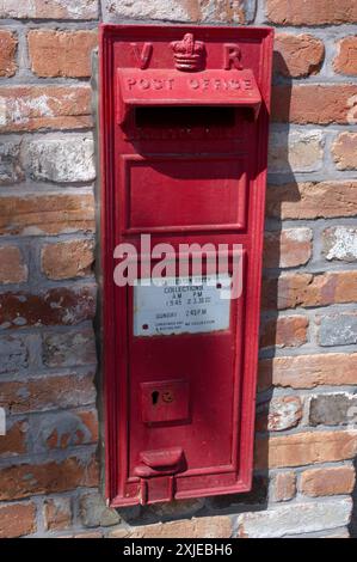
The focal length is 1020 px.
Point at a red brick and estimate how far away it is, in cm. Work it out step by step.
Pixel: (61, 53)
Opposite edges: (29, 52), (91, 52)
Apparent span = 91 - 29 = 62 px
True span ≈ 9.2 cm
Depth = focal length × true span / apparent span = 1020 × 9.2 / 62 = 151.4 cm
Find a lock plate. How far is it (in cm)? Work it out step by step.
Pixel: (165, 402)
Opposite edges: (142, 404), (188, 399)
Apparent span = √((188 - 142)² + (404 - 399)²) = 46 px
True span ≈ 7.4 cm
Depth = focal length × true span / apparent span = 1020 × 7.4 / 46 = 164.1 cm
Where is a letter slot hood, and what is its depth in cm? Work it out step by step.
Pixel: (186, 89)
Opposite edges: (118, 89), (258, 89)
Apparent span = 258 - 118 = 140 px
True span ≈ 20.3 cm
Depth = focal length × true span / apparent span = 1020 × 20.3 / 140 = 147.9 cm
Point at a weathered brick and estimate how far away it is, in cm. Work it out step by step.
Pixel: (180, 529)
Opposite edges: (109, 533), (231, 525)
Apparent span = √((231 - 109)² + (533 - 525)²) = 122 px
True span ≈ 21.5 cm
Depth = focal length × true span / apparent span = 1020 × 21.5 / 122 = 179.8 cm
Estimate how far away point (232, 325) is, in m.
1.636
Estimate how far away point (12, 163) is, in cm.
153.2
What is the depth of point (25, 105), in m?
1.512
